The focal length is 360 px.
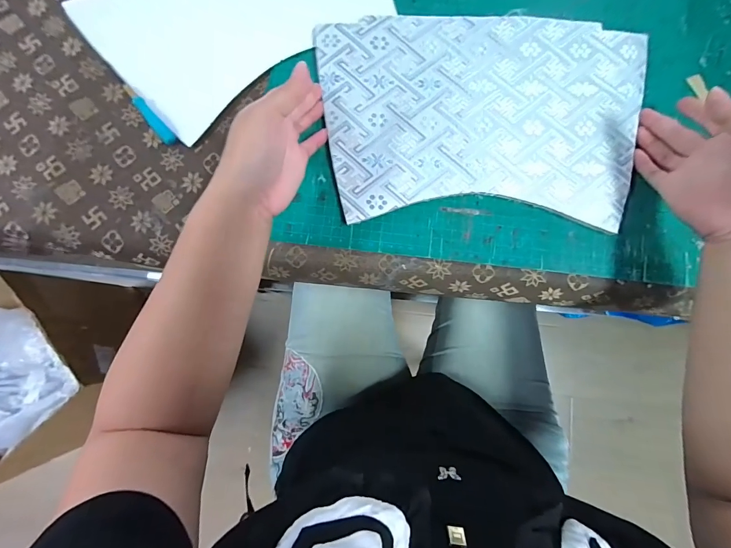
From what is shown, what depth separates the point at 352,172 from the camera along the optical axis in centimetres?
35.1

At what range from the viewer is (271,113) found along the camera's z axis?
261mm

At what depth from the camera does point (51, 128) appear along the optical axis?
0.365m

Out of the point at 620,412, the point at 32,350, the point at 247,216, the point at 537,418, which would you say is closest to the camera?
the point at 247,216

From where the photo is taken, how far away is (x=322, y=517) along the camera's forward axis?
0.199 meters

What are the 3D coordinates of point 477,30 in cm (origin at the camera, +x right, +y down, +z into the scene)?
(11.7, -25.4, 36.8)

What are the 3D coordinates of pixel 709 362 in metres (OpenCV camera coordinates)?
(0.271, 0.070, 0.281)

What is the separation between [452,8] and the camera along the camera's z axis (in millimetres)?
382

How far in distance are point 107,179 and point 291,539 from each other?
370mm

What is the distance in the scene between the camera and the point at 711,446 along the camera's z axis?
0.922 ft

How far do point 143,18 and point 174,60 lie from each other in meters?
0.056

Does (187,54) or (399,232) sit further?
(187,54)

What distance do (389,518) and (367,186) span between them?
269 millimetres

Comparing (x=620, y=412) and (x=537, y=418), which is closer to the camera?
(x=537, y=418)

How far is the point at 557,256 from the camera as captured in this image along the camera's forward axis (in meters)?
0.348

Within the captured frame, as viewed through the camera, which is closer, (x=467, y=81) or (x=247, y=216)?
(x=247, y=216)

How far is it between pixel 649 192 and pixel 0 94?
0.669 meters

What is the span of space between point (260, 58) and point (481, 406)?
492 millimetres

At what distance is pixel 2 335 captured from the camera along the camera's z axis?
0.774 meters

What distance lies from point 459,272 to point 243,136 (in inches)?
8.94

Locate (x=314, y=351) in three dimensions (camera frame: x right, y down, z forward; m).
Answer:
(-0.069, 0.106, 0.490)

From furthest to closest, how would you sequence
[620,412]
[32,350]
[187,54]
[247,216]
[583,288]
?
1. [620,412]
2. [32,350]
3. [187,54]
4. [583,288]
5. [247,216]

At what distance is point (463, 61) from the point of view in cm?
36.6
